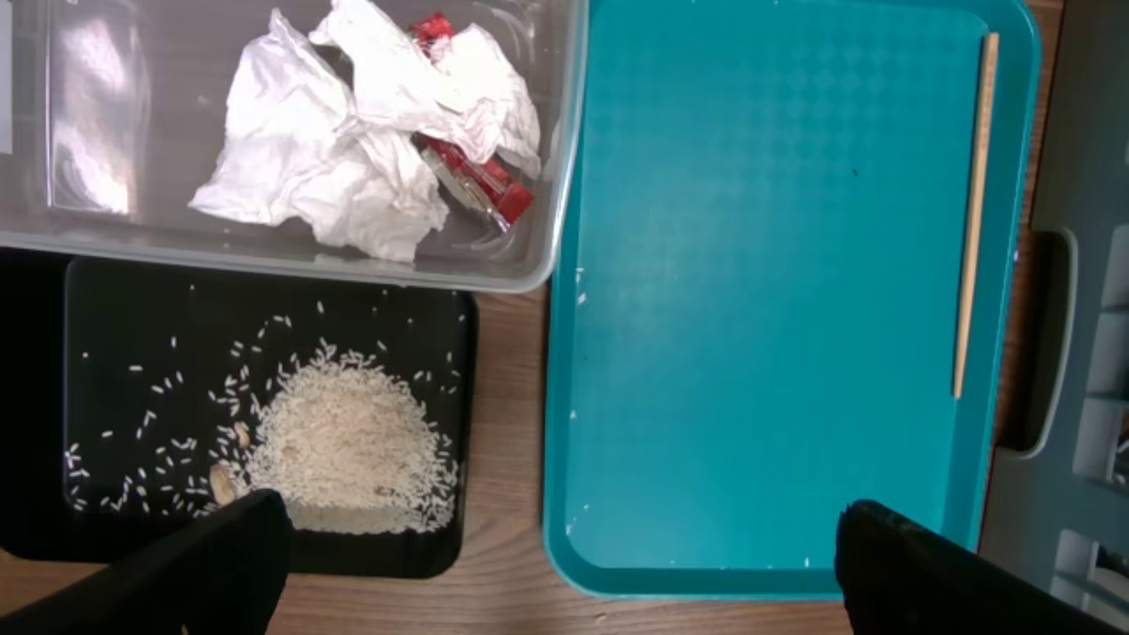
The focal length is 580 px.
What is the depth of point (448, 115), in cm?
32.1
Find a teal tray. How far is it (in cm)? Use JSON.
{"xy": [750, 408], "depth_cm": 39.1}
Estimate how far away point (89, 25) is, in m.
0.33
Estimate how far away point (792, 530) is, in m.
0.40
